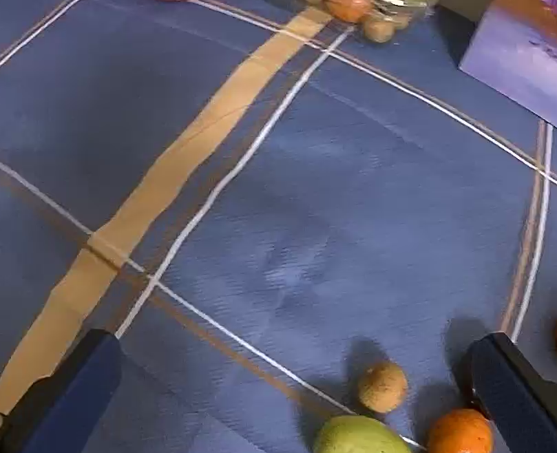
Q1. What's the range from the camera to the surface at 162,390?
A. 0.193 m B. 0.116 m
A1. A. 0.193 m

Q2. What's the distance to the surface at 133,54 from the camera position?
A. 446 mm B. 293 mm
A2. B. 293 mm

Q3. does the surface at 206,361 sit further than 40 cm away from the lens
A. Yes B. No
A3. B. No

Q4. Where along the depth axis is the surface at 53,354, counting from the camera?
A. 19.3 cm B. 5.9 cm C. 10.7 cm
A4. A. 19.3 cm

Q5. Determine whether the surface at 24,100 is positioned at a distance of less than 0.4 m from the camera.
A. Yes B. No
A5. A. Yes

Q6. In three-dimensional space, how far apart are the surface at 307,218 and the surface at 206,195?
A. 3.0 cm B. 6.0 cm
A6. B. 6.0 cm

